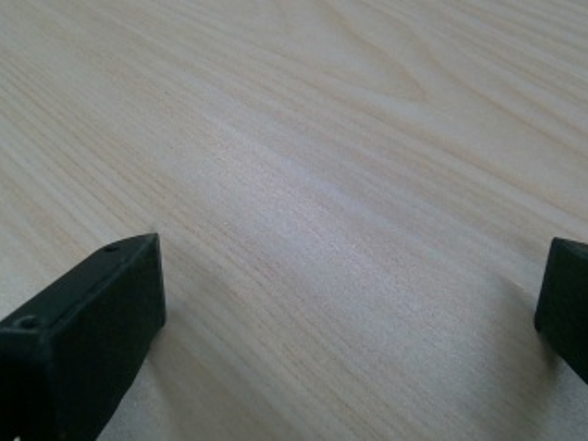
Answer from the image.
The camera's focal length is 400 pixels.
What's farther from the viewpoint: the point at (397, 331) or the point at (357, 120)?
The point at (357, 120)
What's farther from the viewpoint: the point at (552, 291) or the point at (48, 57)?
The point at (48, 57)
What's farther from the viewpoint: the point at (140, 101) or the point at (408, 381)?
The point at (140, 101)
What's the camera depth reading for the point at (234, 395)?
0.092 m
